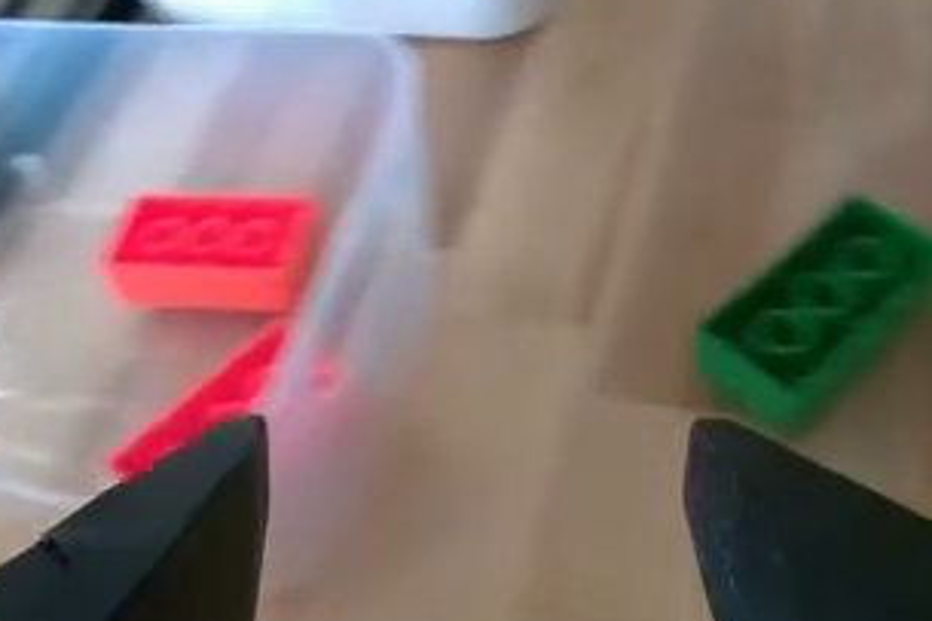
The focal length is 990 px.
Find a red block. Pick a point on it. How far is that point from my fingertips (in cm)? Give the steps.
Where the fingertips would meet: at (496, 470), depth ≈ 11.0 cm
Red block: at (209, 252), depth ≈ 30.6 cm
Ahead = object depth - fingertip depth = 30.6 - 11.0 = 19.6 cm
Right of the fingertips ≈ -7.0 cm
Down from the fingertips ≈ -3.3 cm
Straight-line distance = √(ahead² + right² + down²) = √(19.6² + (-7.0)² + (-3.3)²) = 21.1 cm
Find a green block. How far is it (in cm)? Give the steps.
Position in the image: (796, 334)
Opposite edges: (733, 395), (908, 220)
Span in the image = √((908 - 733)² + (395 - 220)²) = 247 px
Real span ≈ 6.6 cm
Depth = focal length × real span / span in the image = 990 × 6.6 / 247 = 26.5 cm
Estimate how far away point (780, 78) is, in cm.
33.1
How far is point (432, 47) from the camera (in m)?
0.384
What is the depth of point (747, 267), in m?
0.289
